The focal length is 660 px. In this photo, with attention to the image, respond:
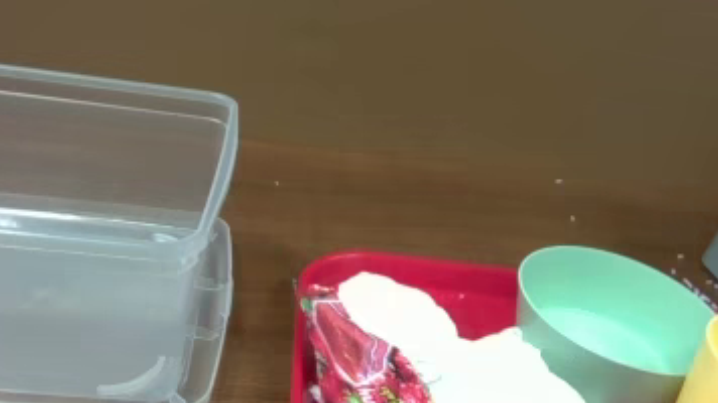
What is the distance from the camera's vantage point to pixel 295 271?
0.437 metres

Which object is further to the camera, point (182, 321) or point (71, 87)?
point (71, 87)

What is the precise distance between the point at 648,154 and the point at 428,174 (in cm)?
24.1

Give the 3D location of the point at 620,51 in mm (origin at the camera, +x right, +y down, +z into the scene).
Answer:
(243, -139, 619)

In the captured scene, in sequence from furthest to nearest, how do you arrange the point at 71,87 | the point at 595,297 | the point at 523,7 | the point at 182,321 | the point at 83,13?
1. the point at 523,7
2. the point at 83,13
3. the point at 595,297
4. the point at 71,87
5. the point at 182,321

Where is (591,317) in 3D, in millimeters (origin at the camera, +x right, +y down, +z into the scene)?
(154, 77, 436)

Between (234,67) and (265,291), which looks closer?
(265,291)

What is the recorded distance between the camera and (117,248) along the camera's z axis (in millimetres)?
251

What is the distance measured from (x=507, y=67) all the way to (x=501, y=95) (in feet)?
0.089

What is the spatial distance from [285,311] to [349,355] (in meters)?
0.071

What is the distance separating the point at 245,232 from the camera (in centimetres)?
46.9

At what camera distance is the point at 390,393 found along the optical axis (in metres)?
0.324

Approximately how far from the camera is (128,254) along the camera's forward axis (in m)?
0.254

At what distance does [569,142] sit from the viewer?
658 mm

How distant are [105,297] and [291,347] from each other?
0.413 ft

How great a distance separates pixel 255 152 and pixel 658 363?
0.362 m

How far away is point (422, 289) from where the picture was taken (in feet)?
1.452

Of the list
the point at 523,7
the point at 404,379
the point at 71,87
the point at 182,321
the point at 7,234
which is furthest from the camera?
the point at 523,7

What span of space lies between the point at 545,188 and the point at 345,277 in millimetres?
276

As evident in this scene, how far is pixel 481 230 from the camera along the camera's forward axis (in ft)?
1.749

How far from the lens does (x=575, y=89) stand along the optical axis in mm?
632

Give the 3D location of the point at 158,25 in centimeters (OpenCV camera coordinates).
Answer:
(-17.0, -14.9, 55.3)

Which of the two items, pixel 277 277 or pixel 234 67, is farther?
pixel 234 67
